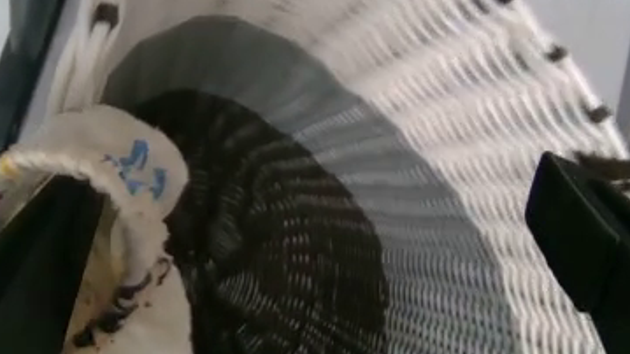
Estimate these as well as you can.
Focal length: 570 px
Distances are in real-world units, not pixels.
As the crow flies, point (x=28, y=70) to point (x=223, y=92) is 211mm.
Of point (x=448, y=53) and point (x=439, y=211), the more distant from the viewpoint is point (x=439, y=211).
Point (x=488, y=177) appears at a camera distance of 341mm.
